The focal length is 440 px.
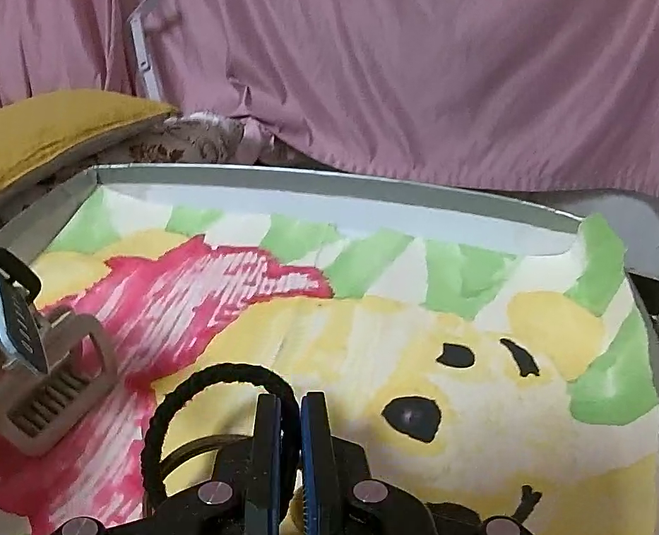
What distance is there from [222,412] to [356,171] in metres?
1.126

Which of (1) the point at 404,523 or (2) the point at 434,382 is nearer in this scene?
(1) the point at 404,523

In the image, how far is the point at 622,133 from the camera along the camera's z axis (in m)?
0.922

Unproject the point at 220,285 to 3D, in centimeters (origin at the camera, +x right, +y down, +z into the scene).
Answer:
(-5.6, 0.9, 21.8)

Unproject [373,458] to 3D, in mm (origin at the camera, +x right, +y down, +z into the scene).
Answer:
(17, 67, 142)

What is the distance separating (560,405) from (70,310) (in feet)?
0.659

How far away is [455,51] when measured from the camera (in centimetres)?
97.2

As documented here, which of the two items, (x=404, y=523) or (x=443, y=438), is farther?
(x=443, y=438)

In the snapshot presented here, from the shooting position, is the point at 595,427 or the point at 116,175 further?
the point at 116,175

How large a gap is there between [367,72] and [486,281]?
39.52 inches

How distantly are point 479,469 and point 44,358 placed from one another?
6.28 inches

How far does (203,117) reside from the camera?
91.1 cm

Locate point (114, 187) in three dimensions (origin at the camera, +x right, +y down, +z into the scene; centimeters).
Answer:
(-15.6, -6.1, 28.8)

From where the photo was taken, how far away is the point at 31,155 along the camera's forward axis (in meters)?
0.479

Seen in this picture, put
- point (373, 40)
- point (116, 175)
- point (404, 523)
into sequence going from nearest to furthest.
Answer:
1. point (404, 523)
2. point (116, 175)
3. point (373, 40)

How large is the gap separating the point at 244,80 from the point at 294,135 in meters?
0.229

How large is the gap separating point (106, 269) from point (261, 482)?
0.197m

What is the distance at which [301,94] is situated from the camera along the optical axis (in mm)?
1170

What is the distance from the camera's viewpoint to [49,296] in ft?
0.693

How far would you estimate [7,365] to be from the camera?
0.412ft

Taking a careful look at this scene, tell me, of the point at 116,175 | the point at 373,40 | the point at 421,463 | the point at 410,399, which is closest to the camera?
the point at 421,463

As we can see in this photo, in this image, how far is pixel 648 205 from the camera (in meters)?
1.026

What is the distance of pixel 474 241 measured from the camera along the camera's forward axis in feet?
0.827
